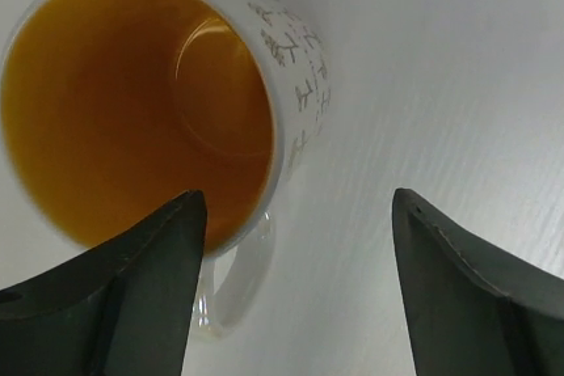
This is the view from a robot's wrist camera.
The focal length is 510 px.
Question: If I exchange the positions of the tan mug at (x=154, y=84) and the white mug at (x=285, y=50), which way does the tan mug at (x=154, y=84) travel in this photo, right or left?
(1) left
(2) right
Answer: 2

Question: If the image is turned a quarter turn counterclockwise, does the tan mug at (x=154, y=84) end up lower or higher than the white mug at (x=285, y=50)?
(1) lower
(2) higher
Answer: 1

